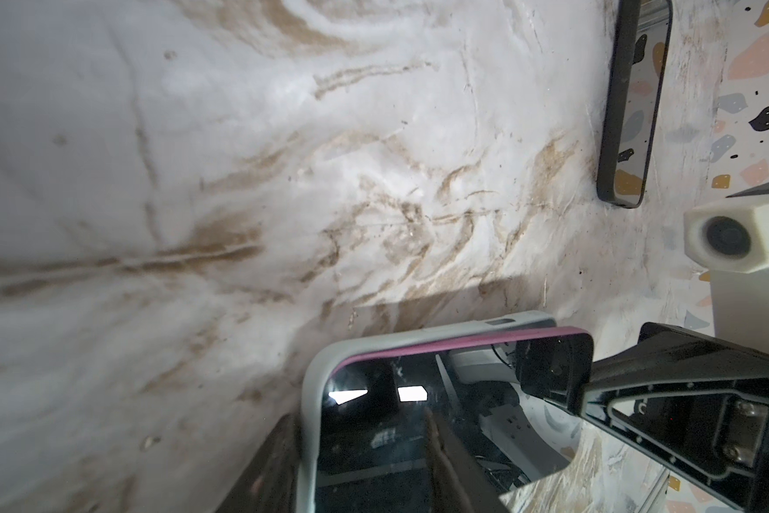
Operator: gripper to the grey phone case near [310, 397]: go left or go right? Tell me briefly.
Robot: Relative to the gripper, the grey phone case near [310, 397] is on the left.
